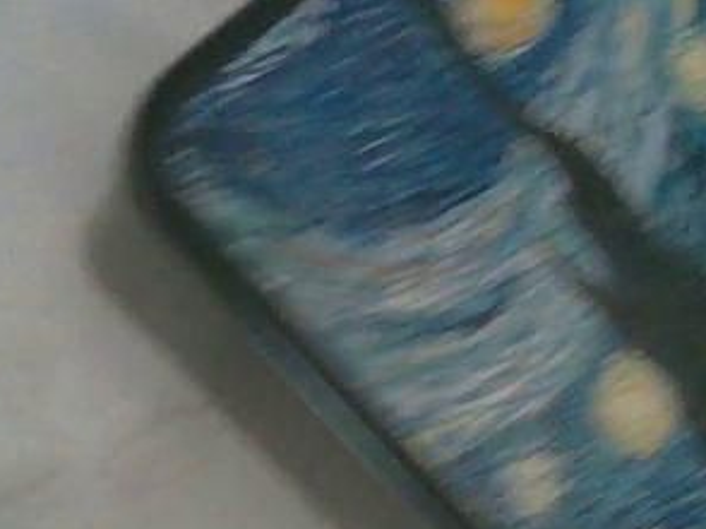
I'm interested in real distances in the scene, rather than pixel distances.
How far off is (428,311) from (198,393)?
8.7 cm

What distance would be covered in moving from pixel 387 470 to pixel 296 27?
59 mm

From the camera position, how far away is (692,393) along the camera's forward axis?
0.143 m

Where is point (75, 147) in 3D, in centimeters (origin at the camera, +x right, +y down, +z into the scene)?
(-5.7, -2.4, 19.9)

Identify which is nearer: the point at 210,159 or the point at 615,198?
the point at 210,159

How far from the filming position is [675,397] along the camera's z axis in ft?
0.465

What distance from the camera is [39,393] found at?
19.0 centimetres

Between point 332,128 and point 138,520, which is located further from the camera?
point 138,520

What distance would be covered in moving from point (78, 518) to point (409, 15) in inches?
4.74

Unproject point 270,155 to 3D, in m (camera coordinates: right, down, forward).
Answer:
(-0.010, -0.014, 0.123)

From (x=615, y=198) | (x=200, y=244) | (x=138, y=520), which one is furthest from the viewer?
(x=138, y=520)

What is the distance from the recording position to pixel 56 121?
19.8 centimetres

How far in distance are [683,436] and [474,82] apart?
6.2cm

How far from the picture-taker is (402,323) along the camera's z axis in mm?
127

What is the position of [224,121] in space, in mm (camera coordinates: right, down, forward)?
(-16, -18, 121)

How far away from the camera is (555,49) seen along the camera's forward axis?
0.462ft

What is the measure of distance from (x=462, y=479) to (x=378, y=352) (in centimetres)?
2.1

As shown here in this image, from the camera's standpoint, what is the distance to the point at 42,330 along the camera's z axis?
0.628ft

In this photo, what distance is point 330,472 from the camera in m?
0.209

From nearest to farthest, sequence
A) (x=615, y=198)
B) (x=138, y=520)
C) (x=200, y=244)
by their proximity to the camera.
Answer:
(x=200, y=244) < (x=615, y=198) < (x=138, y=520)

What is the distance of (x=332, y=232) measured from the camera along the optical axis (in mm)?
125

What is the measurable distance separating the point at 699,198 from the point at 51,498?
135 millimetres

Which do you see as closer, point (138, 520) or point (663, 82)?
point (663, 82)
